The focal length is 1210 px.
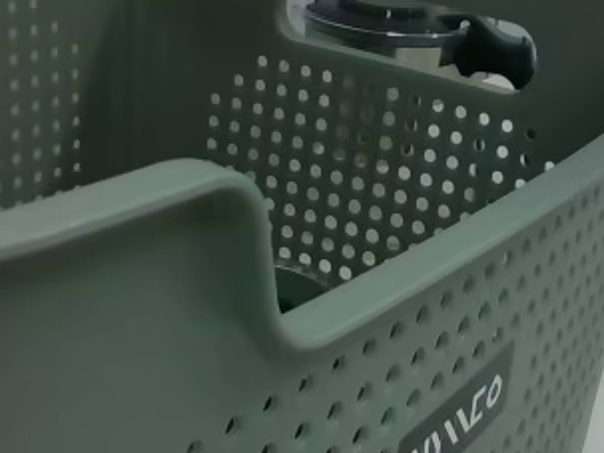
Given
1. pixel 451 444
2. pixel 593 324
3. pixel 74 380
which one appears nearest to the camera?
pixel 74 380

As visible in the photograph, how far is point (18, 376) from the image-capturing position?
157 millimetres

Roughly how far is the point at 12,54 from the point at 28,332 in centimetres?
33.4

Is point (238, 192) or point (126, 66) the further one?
point (126, 66)

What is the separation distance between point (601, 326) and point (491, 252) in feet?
0.489

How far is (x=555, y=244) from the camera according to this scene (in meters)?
0.308

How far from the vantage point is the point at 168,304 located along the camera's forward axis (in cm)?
17.7

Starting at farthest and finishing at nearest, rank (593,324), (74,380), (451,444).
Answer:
(593,324), (451,444), (74,380)

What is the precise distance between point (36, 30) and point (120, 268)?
33.1 centimetres

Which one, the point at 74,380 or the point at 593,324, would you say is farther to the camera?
the point at 593,324

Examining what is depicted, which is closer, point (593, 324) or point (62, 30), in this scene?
point (593, 324)

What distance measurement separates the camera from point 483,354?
0.936 ft

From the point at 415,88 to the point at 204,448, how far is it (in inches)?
11.64

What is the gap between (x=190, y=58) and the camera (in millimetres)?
514

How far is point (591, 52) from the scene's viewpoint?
0.425 metres

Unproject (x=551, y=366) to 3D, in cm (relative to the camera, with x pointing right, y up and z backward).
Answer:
(7.0, -3.9, -34.2)

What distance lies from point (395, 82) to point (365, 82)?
0.52 inches

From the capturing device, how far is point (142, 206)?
155 mm

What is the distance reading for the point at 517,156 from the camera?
455mm

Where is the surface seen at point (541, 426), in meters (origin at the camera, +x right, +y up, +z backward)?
(0.069, -0.058, -0.350)

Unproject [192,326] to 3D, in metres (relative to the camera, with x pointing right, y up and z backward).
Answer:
(-0.017, -0.015, -0.184)

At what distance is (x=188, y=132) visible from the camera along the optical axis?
1.720 feet

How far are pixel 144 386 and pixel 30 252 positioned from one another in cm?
4.4
